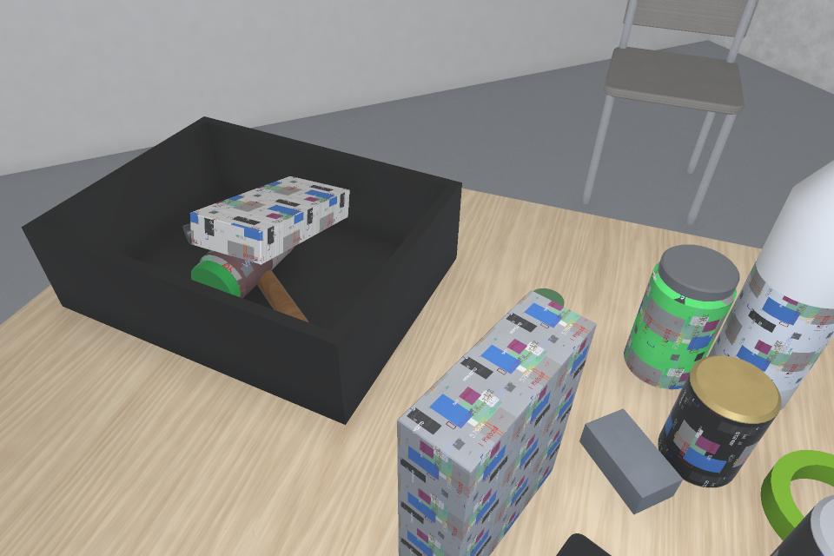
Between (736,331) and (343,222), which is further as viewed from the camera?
(343,222)

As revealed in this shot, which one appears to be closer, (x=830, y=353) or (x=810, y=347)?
(x=810, y=347)

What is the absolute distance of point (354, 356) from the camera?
577 millimetres

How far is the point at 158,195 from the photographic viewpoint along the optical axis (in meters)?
0.806

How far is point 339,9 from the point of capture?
2.555 m

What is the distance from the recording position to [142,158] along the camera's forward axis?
0.768 m

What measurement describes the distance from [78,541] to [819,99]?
3605 mm

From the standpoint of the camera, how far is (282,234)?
644 millimetres

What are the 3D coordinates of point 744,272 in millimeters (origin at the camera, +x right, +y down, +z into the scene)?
(439, -8, 801)

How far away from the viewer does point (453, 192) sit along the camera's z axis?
0.719 meters

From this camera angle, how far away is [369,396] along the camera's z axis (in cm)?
63.6

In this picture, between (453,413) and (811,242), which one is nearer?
(453,413)

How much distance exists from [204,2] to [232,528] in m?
2.298

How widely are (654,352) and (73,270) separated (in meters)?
0.635

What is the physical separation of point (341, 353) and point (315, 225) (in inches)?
8.44

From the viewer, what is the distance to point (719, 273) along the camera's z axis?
1.877ft

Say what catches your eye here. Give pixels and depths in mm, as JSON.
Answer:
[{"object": "can", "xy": [718, 420], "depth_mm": 501}, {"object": "jar", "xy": [680, 314], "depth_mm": 576}]

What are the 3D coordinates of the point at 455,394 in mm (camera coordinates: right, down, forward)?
(25, 76, 389)
